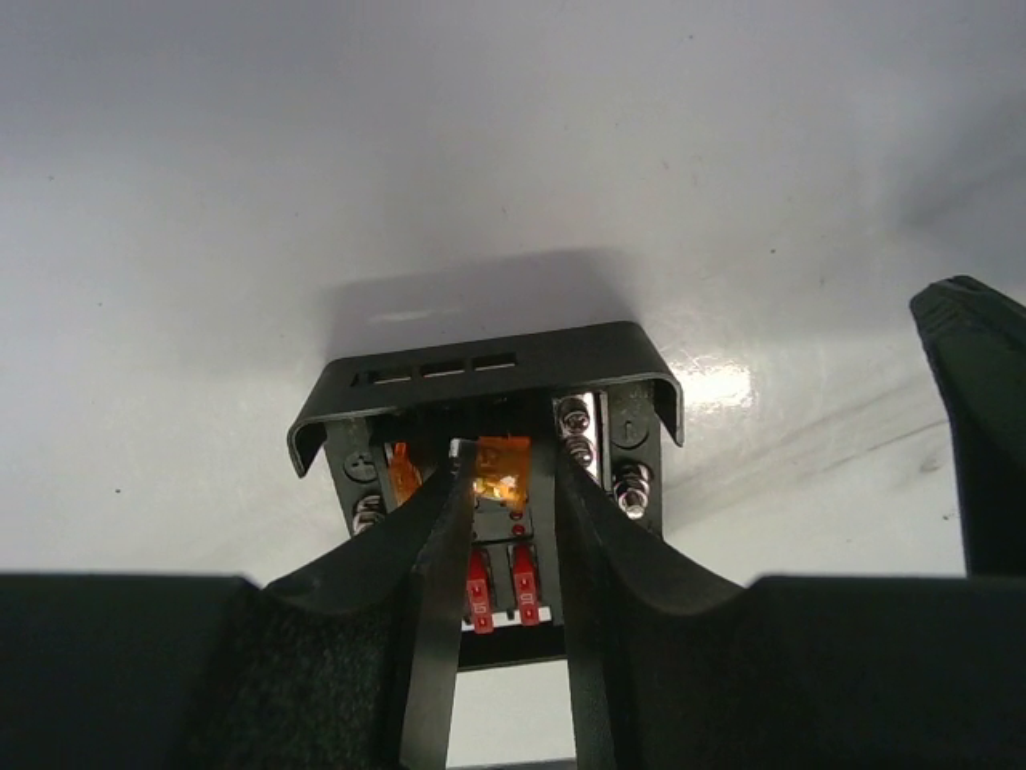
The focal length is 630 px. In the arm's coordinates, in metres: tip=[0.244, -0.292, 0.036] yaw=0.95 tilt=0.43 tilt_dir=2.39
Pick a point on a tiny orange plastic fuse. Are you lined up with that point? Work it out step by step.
Tiny orange plastic fuse: pixel (504, 457)
Going straight down, the gripper lands at: (486, 461)
Offset right in the picture ≈ 0.004 m
Offset up in the picture ≈ 0.000 m
Picture right, in the arm's axes = (cos(yaw), sin(yaw)) = (cos(0.95), sin(0.95)) = (0.582, 0.813)
Picture up, in the arm's axes = (-sin(yaw), cos(yaw)) = (-0.813, 0.582)
Move = offset right × picture right + offset up × picture up = 0.004 × (0.582, 0.813) + 0.000 × (-0.813, 0.582) = (0.002, 0.003) m
Target = tip + move = (0.244, -0.292) + (0.002, 0.003) = (0.246, -0.289) m
Distance to move = √(0.002² + 0.003²) = 0.004 m
Lined up (within 0.02 m)? 0.004 < 0.02, so yes
